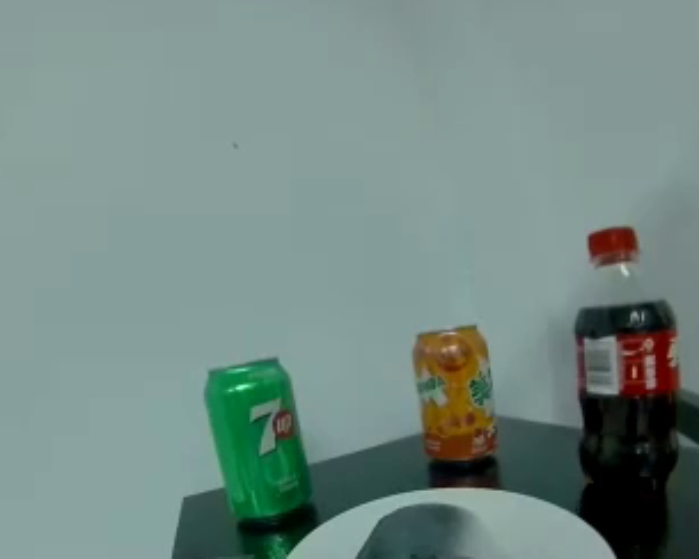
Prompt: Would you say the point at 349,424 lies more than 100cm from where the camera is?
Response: no

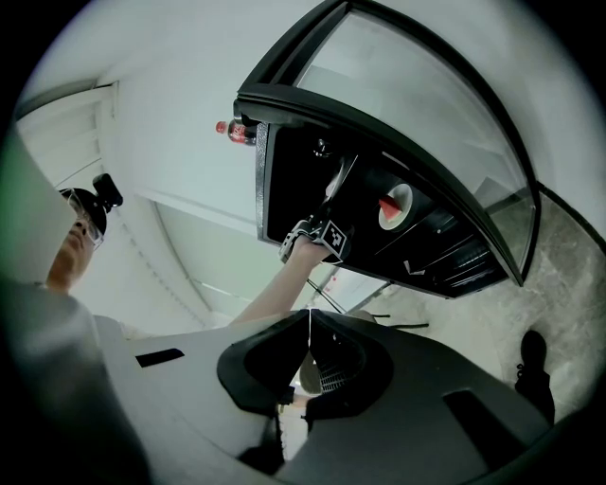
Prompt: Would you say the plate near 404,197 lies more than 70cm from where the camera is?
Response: no

